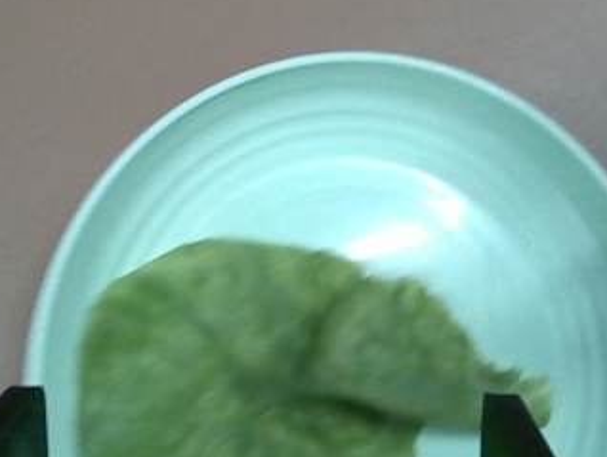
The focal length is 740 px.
camera depth of the mint plate at (556, 199) (cm):
24.9
camera depth of the spot at pixel (86, 155) (cm):
25.3
camera depth of the lettuce at (266, 438) (cm):
23.5
camera depth of the spot at pixel (541, 174) (cm):
24.8
camera depth of the spot at pixel (455, 239) (cm):
25.5
camera depth of the spot at pixel (151, 415) (cm):
23.1
depth reading for the spot at pixel (485, 421) (cm):
14.7
